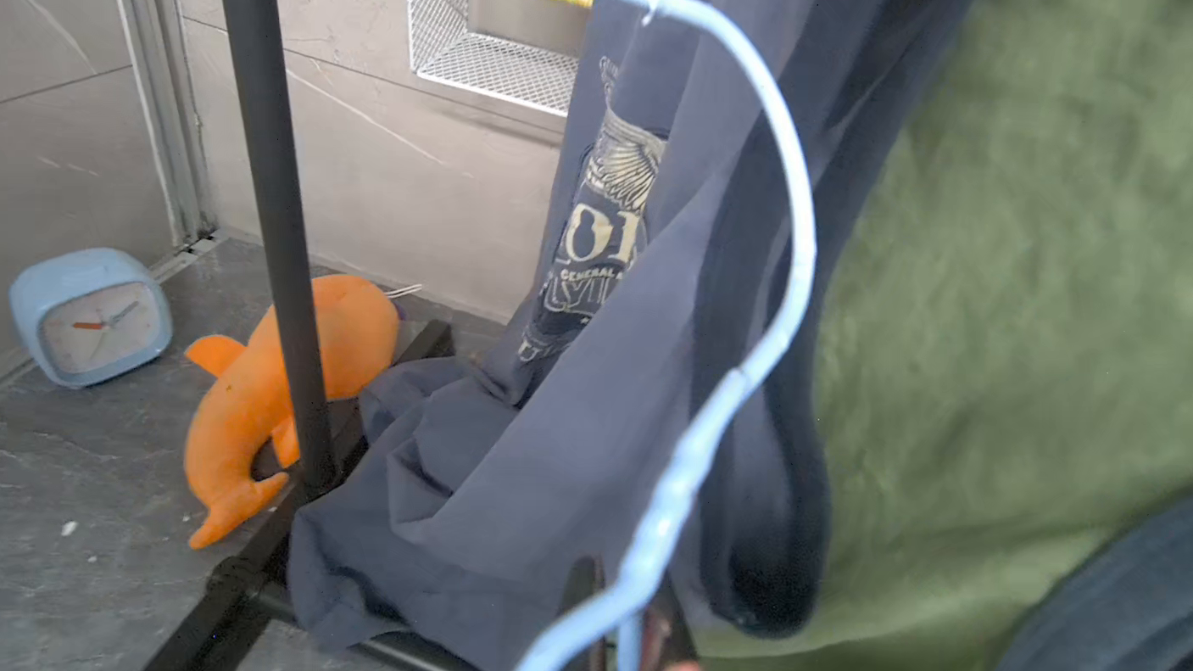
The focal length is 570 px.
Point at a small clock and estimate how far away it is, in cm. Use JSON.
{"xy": [91, 303], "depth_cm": 47.1}
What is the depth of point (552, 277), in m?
0.35
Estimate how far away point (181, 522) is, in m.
0.43
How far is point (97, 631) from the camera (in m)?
0.36
